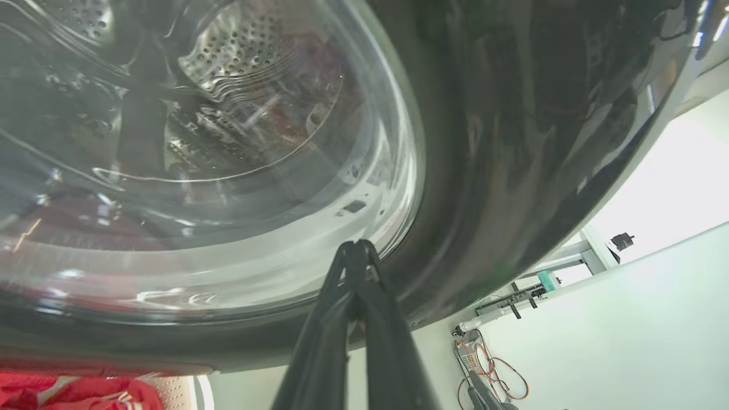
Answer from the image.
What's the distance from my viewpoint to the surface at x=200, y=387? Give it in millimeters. Looks like 365 millimetres.
